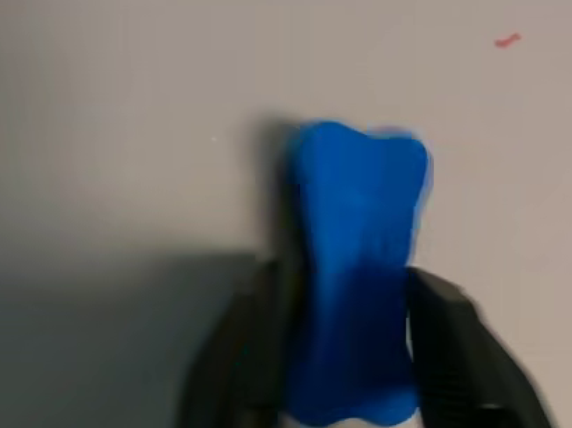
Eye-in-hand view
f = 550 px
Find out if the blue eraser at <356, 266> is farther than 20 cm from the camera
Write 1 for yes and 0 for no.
0
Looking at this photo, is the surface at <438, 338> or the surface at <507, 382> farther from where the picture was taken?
The surface at <438, 338>.
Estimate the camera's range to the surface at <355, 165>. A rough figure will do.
Approximately 14 cm.
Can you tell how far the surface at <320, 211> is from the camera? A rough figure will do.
Approximately 14 cm.
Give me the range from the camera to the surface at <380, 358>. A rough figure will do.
Approximately 13 cm.
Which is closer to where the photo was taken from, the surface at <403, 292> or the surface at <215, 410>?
The surface at <215, 410>.
